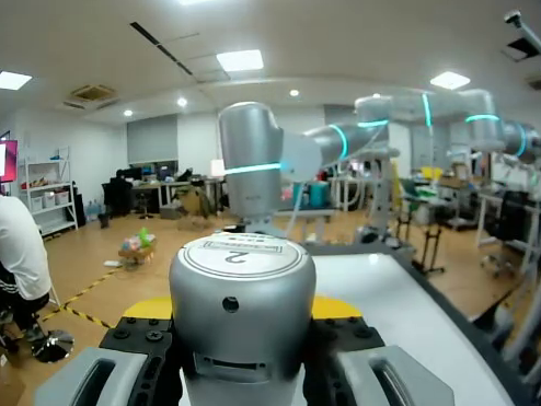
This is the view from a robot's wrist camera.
[INFO] the grey cylindrical metal probe at [242, 288] to the grey cylinder at [252, 135] straight line: 0.33m
[INFO] the grey cylinder at [252, 135] estimated length: 0.19m
[INFO] range to the grey cylinder at [252, 135]: 0.36m
[INFO] the grey cylinder at [252, 135] est. width: 0.09m
